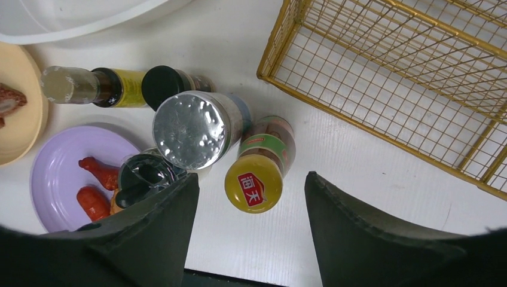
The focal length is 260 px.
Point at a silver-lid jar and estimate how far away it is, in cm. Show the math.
Location: (203, 119)
Opposite edges: (170, 97), (226, 151)
Size in pixels = √((226 - 170)² + (151 - 97)²) = 78 px
Real size ≈ 5.5 cm
Distance = focal length × real size / size in pixels = 260 × 5.5 / 78 = 18.3 cm
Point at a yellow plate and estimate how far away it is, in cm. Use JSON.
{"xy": [20, 72], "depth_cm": 35.6}
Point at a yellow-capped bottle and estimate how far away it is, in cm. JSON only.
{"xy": [257, 171], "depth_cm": 14.2}
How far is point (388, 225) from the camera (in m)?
0.07
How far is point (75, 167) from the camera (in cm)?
36.8
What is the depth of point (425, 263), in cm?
5.1
